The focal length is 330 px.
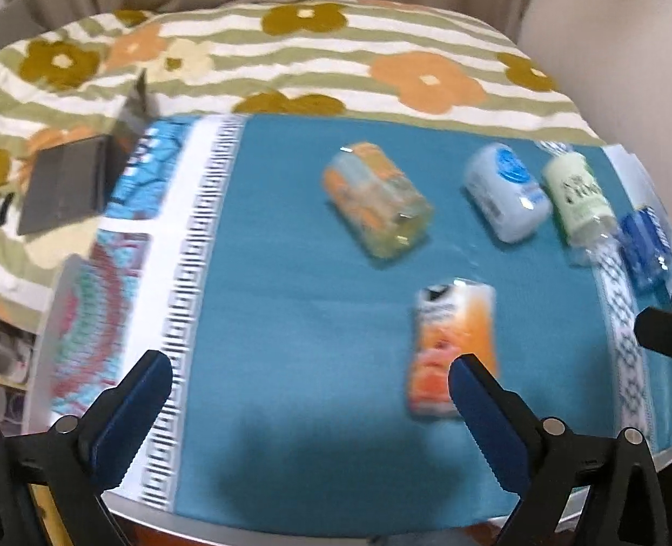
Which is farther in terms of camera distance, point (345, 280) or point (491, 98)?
point (491, 98)

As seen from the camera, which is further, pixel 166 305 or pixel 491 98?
pixel 491 98

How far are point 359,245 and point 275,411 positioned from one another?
0.495ft

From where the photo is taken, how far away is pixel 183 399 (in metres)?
0.220

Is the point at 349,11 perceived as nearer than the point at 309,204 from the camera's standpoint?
No

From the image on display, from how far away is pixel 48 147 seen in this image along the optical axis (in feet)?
1.829

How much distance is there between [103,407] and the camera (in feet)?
0.220

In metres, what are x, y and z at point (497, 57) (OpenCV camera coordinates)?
(0.523, -0.662, 0.793)

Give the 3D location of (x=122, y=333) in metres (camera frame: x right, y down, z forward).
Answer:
(-0.179, 0.053, 0.236)

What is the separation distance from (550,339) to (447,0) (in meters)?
1.427

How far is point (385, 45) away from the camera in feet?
2.450

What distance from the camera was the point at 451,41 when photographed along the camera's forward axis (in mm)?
794

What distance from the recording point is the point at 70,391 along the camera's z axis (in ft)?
0.667

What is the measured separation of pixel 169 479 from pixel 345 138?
14.20 inches

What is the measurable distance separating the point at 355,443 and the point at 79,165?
0.769 meters

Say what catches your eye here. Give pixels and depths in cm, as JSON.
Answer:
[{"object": "green-white cup", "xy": [578, 198], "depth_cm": 26.1}, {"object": "yellow-orange cup", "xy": [376, 198], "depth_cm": 23.8}, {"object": "white-blue cup", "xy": [506, 190], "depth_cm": 25.2}, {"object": "teal cloth", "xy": [288, 307], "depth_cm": 25.7}, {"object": "orange cup", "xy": [451, 339], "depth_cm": 19.7}, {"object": "flowered striped blanket", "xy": [368, 53], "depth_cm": 72.7}]

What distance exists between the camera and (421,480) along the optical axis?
20.2 centimetres

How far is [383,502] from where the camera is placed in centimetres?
19.5
